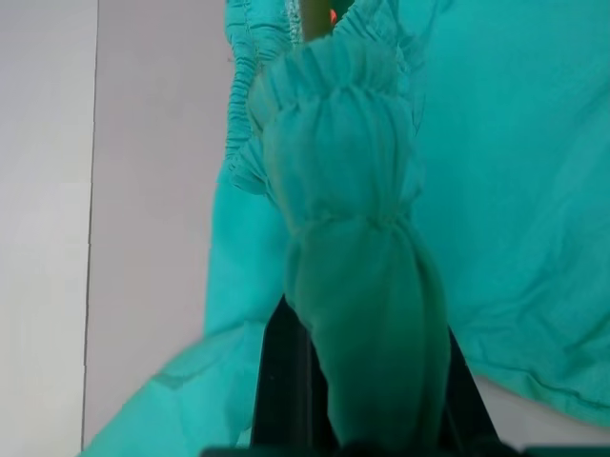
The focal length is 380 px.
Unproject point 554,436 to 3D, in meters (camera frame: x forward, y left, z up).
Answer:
(0.148, -0.101, -0.083)

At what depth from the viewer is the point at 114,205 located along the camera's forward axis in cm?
25.6

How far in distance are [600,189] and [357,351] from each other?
14.6cm

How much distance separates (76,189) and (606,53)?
0.328m

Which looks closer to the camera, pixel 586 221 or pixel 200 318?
pixel 586 221

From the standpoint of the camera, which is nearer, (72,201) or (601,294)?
(601,294)

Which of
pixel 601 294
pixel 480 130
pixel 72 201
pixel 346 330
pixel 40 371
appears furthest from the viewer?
pixel 72 201

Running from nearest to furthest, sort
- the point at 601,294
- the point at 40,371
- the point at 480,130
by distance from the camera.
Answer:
the point at 601,294 → the point at 480,130 → the point at 40,371

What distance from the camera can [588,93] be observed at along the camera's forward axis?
6.60 inches

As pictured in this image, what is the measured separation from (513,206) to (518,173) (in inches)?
0.65

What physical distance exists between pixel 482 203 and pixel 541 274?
37 millimetres

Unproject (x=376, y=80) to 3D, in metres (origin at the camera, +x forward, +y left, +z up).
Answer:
(0.066, -0.013, 0.026)

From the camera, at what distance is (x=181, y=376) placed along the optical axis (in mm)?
168

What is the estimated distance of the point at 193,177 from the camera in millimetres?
244

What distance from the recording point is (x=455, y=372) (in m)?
0.067

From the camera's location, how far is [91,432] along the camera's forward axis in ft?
0.644

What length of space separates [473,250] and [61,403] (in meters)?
0.230

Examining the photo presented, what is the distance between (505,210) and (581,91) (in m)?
0.070

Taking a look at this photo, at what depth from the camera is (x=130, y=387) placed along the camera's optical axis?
200 mm

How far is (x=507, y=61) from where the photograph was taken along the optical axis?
17.9 cm

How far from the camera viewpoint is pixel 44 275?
0.250 m

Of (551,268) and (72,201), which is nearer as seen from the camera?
(551,268)

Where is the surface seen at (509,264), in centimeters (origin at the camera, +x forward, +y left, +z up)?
(15.0, -8.3, -1.4)
